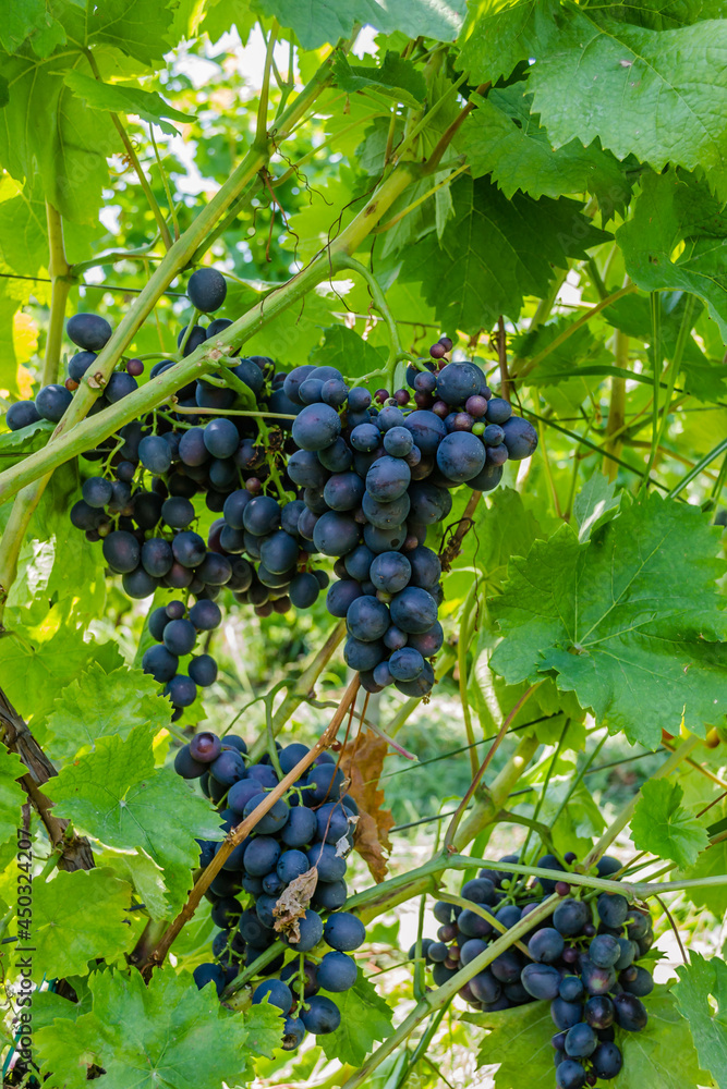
(1) Do you know how wide the green grape leaf at (496, 254) is, in metres? Reply in plain English.
Solution: Maybe 0.109 m.
(2) Camera distance of the dry brown leaf at (368, 799), in metres? Reply in plain English.
Solution: Its depth is about 0.708 m.
(3) wondering how long the leaf stem at (135, 162) is
(Unit: metres) Reply in plain English.
Solution: Looks like 0.110 m.
(4) checking depth order, the green grape leaf at (496, 254) or the vine stem at (246, 830) nearer the camera? Reply in plain English.
Solution: The vine stem.
(5) What does the grape cluster at (395, 498) measure lengthwise, in metres? Reply in plain English.
Solution: 0.162 m or so.
(6) Whats the length of the bunch of purple grapes at (273, 872)
(Unit: metres) Reply in plain English.
Solution: That's around 0.153 m.
(7) How much is the width of the leaf stem at (135, 162), in metres? Reply in plain English.
Solution: Roughly 0.003 m.
(8) the vine stem at (246, 830) how wide
(Unit: metres) Reply in plain English.
Solution: The vine stem at (246, 830): about 0.006 m.
